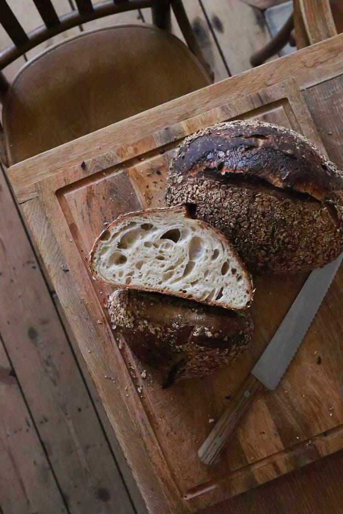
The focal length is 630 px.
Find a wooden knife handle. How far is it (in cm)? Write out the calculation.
Location: (229, 420)
Edge pixels: (202, 461), (256, 378)
Span in pixels = sqrt((256 - 202)^2 + (461 - 378)^2) = 99 px
Actual span ≈ 12.2 cm
Depth = focal length * actual span / span in pixels = 630 * 12.2 / 99 = 77.6 cm
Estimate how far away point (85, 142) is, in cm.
81.0
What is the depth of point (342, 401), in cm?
78.4
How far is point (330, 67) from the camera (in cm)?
81.8
